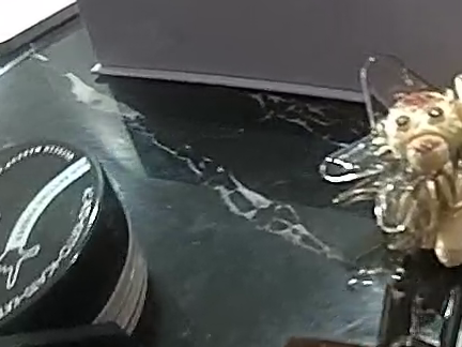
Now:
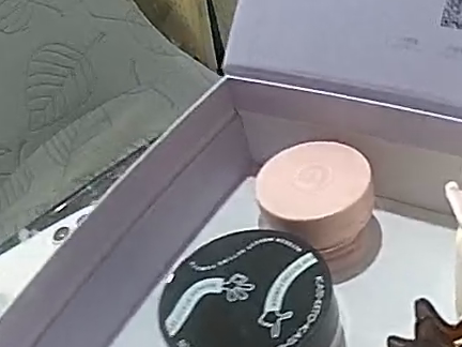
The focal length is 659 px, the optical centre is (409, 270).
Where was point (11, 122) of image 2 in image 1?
hidden
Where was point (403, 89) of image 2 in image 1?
out of view
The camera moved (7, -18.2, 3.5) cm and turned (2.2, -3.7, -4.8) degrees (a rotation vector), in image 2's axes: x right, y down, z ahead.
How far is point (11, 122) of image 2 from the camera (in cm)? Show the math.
In image 1: hidden, so can't triangulate
Estimated depth ≈ 72.0 cm
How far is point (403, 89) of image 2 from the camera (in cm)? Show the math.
In image 1: out of view, so can't triangulate
Estimated depth ≈ 26.6 cm
